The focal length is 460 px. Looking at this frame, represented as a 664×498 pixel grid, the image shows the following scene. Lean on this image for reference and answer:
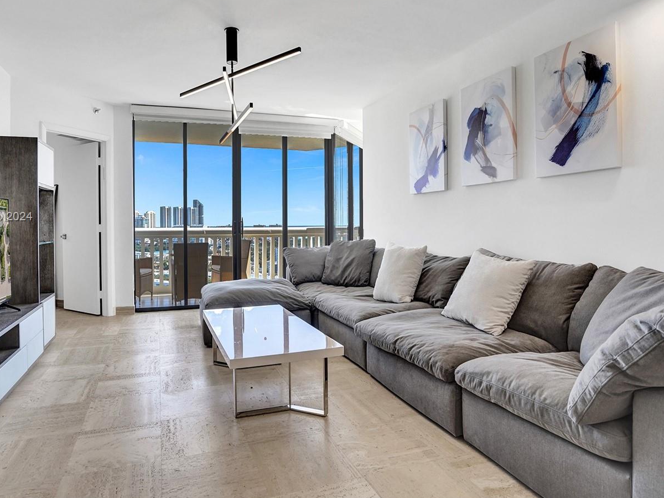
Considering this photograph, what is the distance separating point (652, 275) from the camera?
87.8 inches

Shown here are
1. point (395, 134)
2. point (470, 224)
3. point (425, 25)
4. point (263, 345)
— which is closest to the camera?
point (263, 345)

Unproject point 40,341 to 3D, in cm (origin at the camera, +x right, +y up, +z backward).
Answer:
(-236, -74, -359)

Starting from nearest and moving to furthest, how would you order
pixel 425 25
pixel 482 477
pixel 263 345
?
pixel 482 477 < pixel 263 345 < pixel 425 25

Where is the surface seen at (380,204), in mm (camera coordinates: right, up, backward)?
(546, 524, -5302)

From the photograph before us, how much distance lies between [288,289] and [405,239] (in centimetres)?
135

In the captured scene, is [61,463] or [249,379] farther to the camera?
[249,379]

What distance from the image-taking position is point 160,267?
5.99 meters

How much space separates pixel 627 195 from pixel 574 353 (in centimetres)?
91

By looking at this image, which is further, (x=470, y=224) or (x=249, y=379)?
(x=470, y=224)

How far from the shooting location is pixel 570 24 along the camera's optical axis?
9.39ft

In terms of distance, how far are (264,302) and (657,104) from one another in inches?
119

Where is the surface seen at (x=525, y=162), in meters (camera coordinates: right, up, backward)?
(1.34, 0.61, -3.26)

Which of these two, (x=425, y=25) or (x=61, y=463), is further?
(x=425, y=25)

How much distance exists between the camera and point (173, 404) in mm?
2791

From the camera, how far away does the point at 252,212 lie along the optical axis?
20.0 ft

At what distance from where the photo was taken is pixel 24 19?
2855 millimetres

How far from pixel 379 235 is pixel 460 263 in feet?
5.45

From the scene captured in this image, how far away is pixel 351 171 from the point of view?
6.69 meters

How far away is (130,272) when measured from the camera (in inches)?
217

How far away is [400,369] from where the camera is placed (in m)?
2.89

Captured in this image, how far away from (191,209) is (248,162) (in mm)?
975

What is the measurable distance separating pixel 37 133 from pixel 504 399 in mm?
4702
